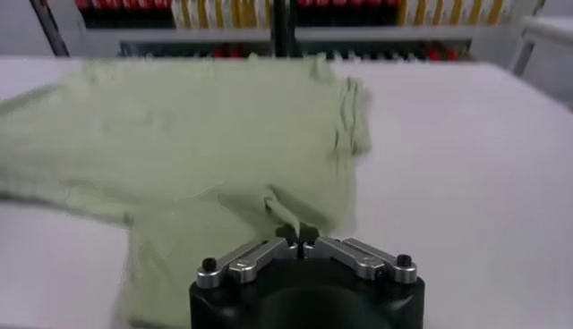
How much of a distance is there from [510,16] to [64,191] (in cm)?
155.7

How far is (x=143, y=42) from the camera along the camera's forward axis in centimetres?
132.4

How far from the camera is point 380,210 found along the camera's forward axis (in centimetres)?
30.9

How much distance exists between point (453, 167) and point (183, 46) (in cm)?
128.3

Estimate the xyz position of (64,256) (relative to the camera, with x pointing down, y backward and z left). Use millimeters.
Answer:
(83, -265, 206)

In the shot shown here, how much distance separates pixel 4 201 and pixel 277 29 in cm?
105.8

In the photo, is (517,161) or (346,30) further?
(346,30)

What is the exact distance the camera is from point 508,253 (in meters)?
0.27

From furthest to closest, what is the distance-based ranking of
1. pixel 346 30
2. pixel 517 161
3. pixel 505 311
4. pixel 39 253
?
1. pixel 346 30
2. pixel 517 161
3. pixel 39 253
4. pixel 505 311

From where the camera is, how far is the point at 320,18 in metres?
1.23

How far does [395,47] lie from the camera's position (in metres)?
1.23

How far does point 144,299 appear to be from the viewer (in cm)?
22.0

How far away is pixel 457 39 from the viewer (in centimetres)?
122.2

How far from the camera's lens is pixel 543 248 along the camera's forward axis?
27.0 centimetres

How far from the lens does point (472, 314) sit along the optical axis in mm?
217

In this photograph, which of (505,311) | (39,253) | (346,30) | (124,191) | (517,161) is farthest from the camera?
(346,30)

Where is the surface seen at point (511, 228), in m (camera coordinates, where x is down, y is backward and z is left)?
(0.063, -0.292, -0.223)

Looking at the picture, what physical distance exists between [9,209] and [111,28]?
126.1cm

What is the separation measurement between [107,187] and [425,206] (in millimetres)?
358

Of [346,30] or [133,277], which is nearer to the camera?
[133,277]

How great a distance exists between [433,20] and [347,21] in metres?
0.35

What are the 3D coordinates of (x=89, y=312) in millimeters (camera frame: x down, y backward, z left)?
(112, -221, 152)

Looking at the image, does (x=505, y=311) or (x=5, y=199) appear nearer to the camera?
(x=505, y=311)
